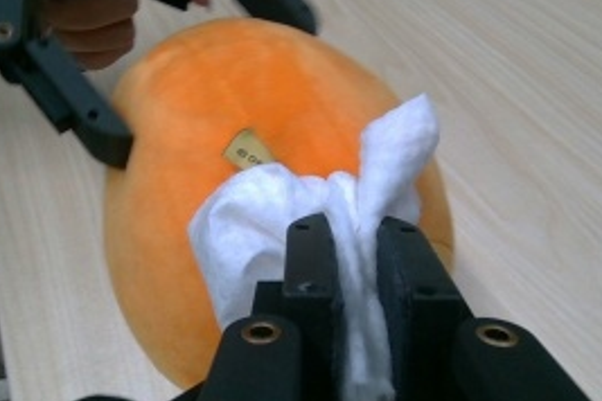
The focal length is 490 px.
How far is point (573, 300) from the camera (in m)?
0.207
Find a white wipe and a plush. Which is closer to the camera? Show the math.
White wipe: at (267, 197), depth ≈ 9.3 cm
Plush: at (240, 73), depth ≈ 14.8 cm
Depths: 9.3 < 14.8
Closer: white wipe
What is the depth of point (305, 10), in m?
0.180
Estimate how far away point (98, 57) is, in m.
0.218
